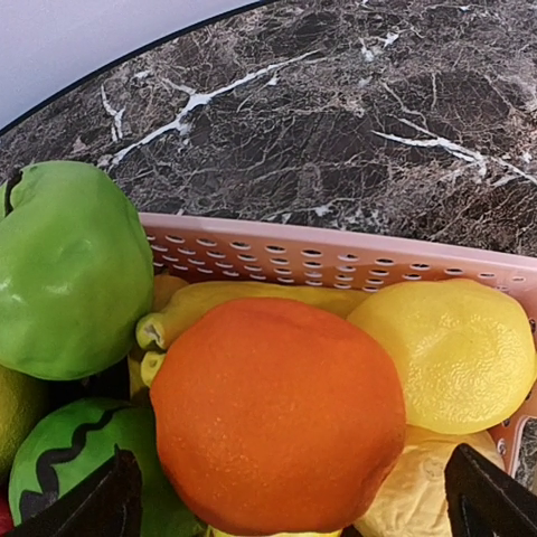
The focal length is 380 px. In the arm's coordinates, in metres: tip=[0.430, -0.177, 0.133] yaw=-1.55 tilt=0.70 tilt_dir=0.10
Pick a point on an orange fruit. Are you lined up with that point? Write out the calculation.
Orange fruit: pixel (279, 403)
Where the gripper would land if lowered straight down: (295, 473)
Offset right in the picture ≈ -0.002 m
Offset up in the picture ≈ 0.021 m
Picture right, in the arm's axes = (cos(yaw), sin(yaw)) = (cos(-1.55), sin(-1.55)) = (0.021, -1.000)
Picture up, in the arm's axes = (-sin(yaw), cos(yaw)) = (1.000, 0.021)
Move = offset right × picture right + offset up × picture up = -0.002 × (0.021, -1.000) + 0.021 × (1.000, 0.021) = (0.021, 0.002) m
Goal = tip + move = (0.430, -0.177) + (0.021, 0.002) = (0.451, -0.175) m
Length of the move = √(0.021² + 0.002²) = 0.021 m
Lined up (within 0.02 m)? 0.021 ≥ 0.02, so no
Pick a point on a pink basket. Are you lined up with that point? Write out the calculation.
Pink basket: pixel (199, 248)
Where the gripper would land if lowered straight down: (295, 473)
Offset right in the picture ≈ -0.043 m
Offset up in the picture ≈ 0.081 m
Picture right, in the arm's axes = (cos(yaw), sin(yaw)) = (cos(-1.55), sin(-1.55)) = (0.021, -1.000)
Picture up, in the arm's axes = (-sin(yaw), cos(yaw)) = (1.000, 0.021)
Move = offset right × picture right + offset up × picture up = -0.043 × (0.021, -1.000) + 0.081 × (1.000, 0.021) = (0.080, 0.045) m
Goal = tip + move = (0.430, -0.177) + (0.080, 0.045) = (0.510, -0.132) m
Length of the move = √(0.080² + 0.045²) = 0.092 m
Lined up (within 0.02 m)? 0.092 ≥ 0.02, so no
